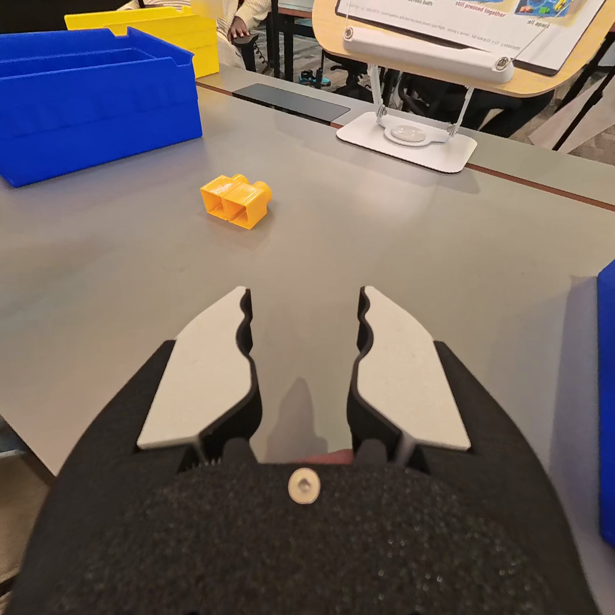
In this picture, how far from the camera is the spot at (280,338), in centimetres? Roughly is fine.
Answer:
22 cm
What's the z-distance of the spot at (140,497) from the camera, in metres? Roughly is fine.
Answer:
0.05 m
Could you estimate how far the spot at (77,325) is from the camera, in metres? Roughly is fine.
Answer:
0.22 m
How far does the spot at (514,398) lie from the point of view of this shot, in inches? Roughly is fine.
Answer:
8 in
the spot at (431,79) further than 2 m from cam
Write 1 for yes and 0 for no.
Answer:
0
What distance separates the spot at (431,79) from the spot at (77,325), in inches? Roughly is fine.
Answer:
73 in
